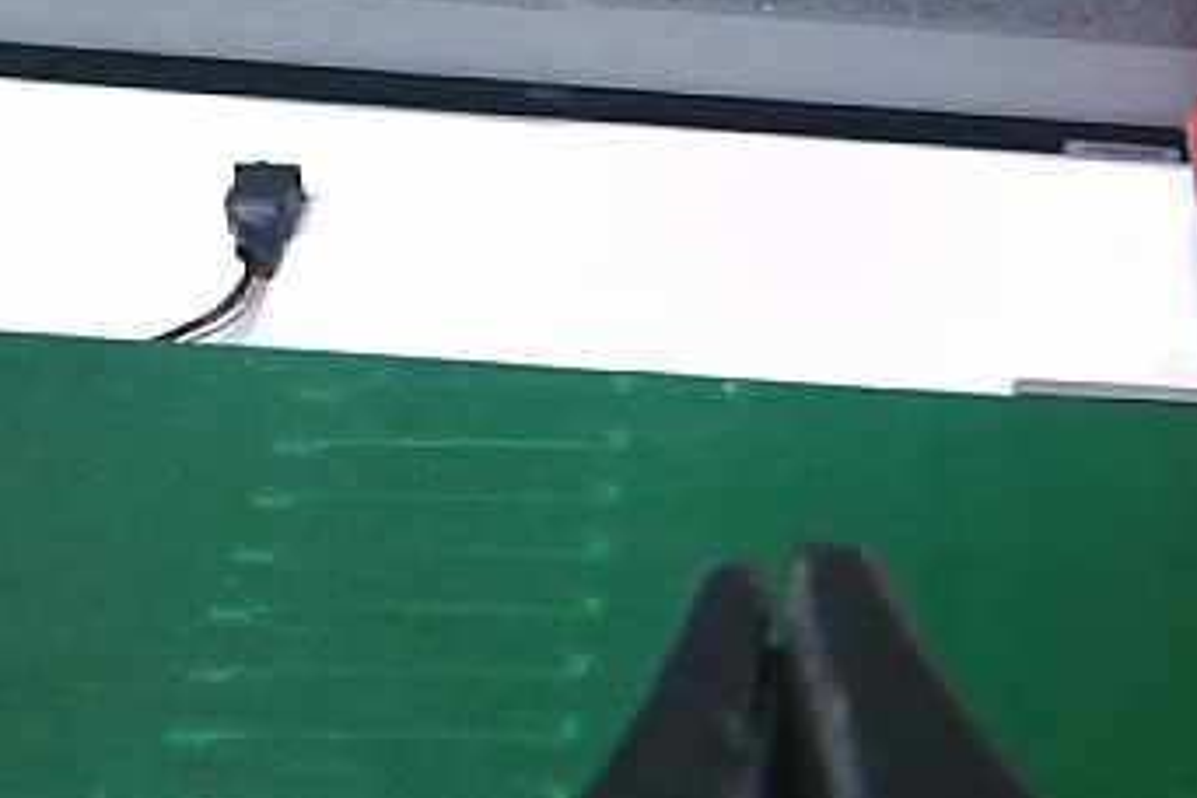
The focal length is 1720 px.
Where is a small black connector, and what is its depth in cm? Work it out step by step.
Pixel: (267, 194)
Opposite edges: (246, 269), (277, 165)
Size in pixels = sqrt((277 - 246)^2 + (269 - 165)^2) = 109 px
True size: about 3.5 cm
Distance = focal length * true size / size in pixels = 1720 * 3.5 / 109 = 55.2 cm
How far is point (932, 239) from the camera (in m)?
0.546
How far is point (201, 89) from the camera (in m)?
0.597
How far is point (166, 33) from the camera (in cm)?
58.7
